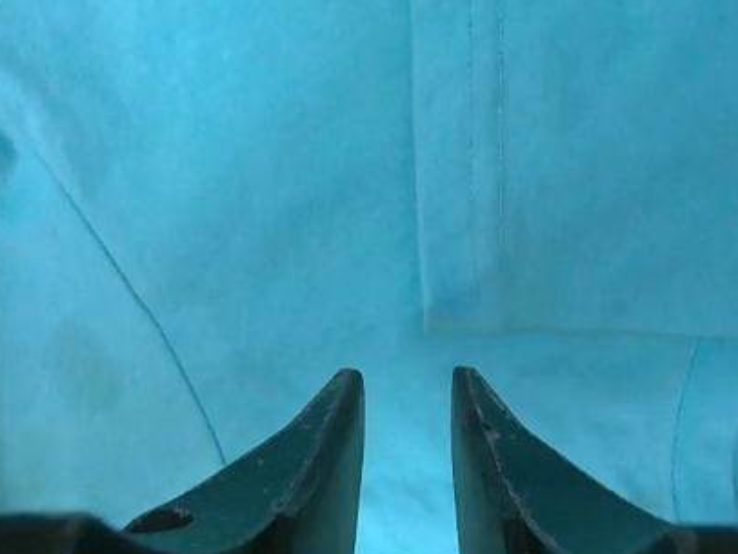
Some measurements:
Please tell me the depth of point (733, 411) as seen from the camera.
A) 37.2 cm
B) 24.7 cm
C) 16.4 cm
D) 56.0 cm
C)
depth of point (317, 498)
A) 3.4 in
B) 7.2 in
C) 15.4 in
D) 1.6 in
A)
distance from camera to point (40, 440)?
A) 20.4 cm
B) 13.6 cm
A)
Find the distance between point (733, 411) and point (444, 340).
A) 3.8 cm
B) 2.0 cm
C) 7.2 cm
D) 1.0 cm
C)
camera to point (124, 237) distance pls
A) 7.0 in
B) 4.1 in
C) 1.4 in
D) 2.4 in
A)
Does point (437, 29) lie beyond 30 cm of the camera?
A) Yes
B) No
B)
